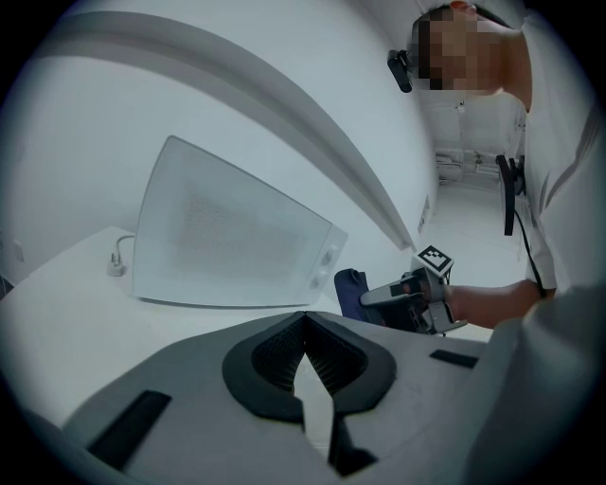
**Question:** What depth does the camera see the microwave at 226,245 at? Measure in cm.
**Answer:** 21.8cm

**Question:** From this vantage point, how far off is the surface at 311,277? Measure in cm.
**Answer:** 37.3cm

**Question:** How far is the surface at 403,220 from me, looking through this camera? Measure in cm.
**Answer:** 128.0cm

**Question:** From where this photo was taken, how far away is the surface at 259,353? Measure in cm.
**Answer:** 5.8cm

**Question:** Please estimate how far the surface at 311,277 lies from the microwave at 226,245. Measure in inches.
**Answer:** 9.1in

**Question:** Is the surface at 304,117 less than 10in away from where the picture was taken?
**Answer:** no

